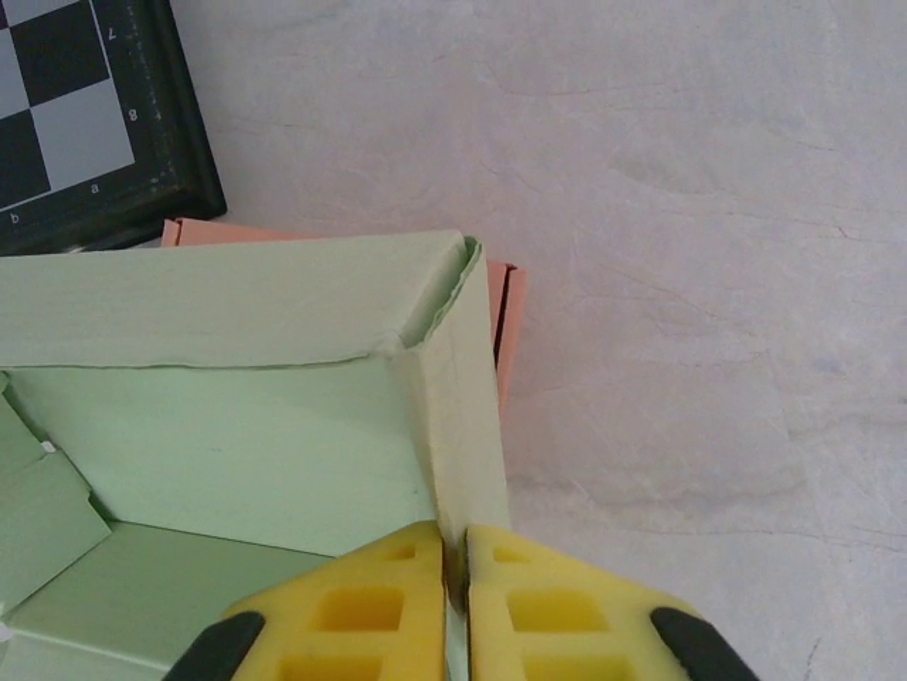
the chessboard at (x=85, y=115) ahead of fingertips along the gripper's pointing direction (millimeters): 195
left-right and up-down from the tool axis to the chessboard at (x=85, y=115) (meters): left: 0.163, then up: 0.055
